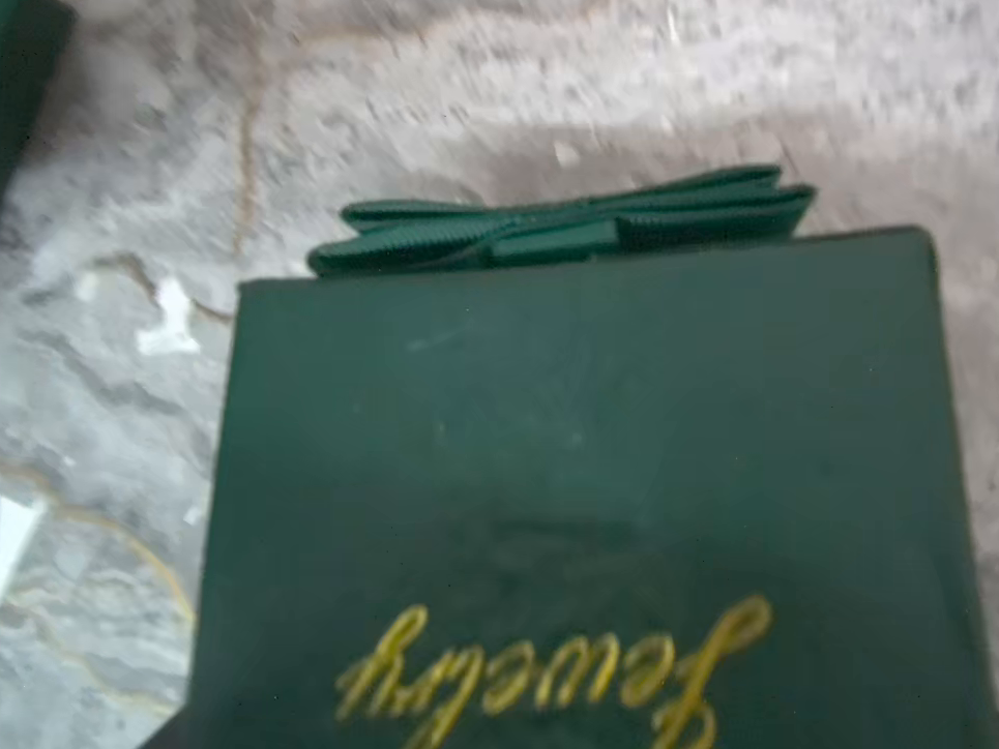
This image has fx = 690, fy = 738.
offset from gripper axis to the small white scrap near (x=165, y=341) (centimetres; count right and up as positive) ... [-8.1, +2.4]
forward distance from fingertips along the tool axis to the small white scrap near (x=165, y=341) (centimetres) ... 5.1
